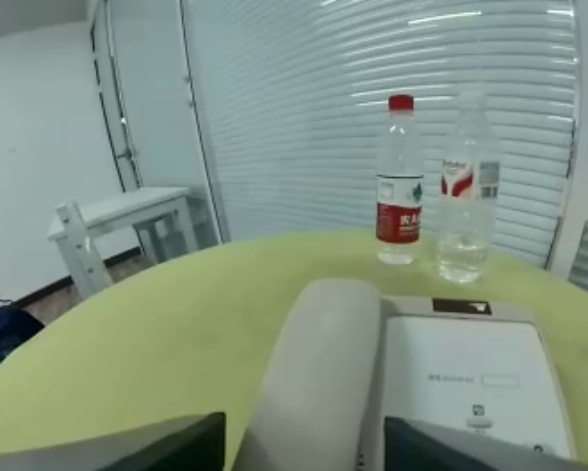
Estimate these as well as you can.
Is the camera closer to the point at (505, 182) than to the point at (159, 402)?
=> no
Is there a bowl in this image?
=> no
please estimate depth for the red-capped bottle
=> 350 millimetres
